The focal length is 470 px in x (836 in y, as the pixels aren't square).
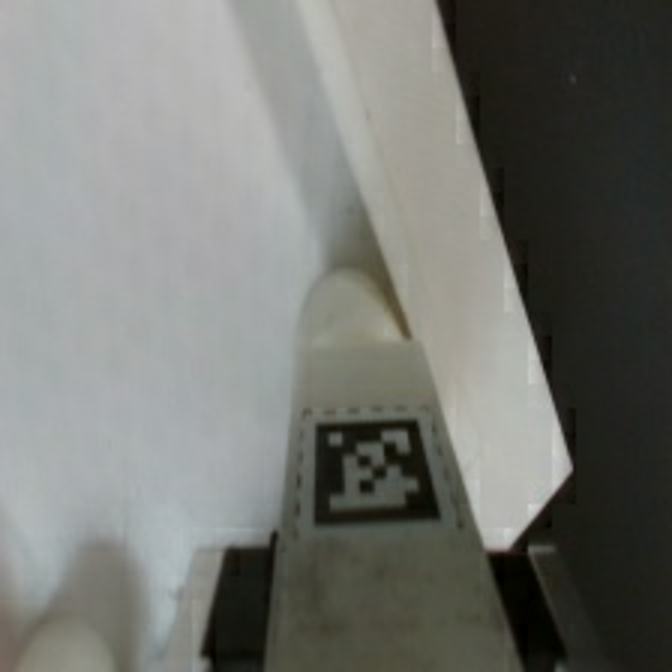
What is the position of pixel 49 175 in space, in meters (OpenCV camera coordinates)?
(-0.084, -0.025, 0.138)

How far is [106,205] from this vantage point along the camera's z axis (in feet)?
0.462

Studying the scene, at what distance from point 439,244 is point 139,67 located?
3.50 inches

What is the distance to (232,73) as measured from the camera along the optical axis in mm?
138

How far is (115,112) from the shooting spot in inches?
5.38

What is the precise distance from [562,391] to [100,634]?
0.168 m

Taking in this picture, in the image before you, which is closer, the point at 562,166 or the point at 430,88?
the point at 430,88

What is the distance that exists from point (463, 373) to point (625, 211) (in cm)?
7.1

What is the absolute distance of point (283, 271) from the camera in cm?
14.9

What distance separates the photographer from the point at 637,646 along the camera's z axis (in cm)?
18.9

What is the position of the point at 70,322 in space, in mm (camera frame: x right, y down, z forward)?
(-83, -1, 146)

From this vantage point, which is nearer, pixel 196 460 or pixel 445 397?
pixel 445 397

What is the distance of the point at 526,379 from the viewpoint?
13.6cm

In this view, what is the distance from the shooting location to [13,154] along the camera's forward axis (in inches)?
5.35

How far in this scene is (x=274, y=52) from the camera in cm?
13.8

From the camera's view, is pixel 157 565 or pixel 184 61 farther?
pixel 157 565

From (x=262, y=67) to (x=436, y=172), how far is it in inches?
2.12

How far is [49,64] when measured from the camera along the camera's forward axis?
133mm

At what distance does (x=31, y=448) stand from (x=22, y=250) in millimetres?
36

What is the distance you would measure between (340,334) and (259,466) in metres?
0.050

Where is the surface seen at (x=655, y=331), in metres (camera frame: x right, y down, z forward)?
(0.110, 0.000, 0.166)
